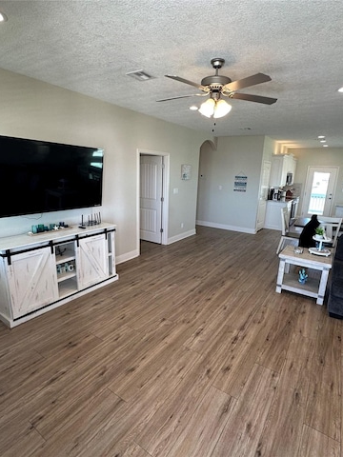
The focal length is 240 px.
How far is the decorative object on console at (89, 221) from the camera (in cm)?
373.8
